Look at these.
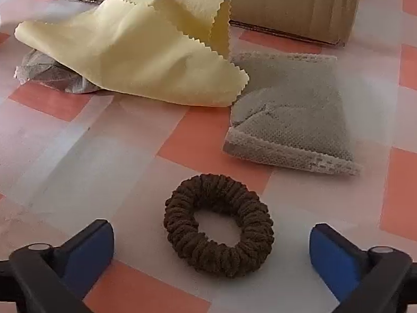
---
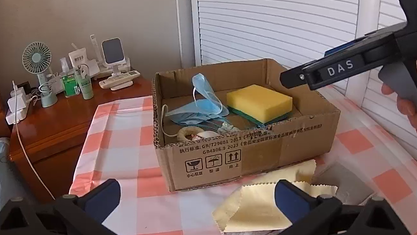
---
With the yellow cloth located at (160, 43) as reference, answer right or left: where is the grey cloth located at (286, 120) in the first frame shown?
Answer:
Right
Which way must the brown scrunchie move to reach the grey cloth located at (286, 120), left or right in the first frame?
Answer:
Right
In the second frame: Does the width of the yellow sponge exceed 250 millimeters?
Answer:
No
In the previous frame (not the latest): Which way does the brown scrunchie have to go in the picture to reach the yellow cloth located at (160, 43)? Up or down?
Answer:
Up
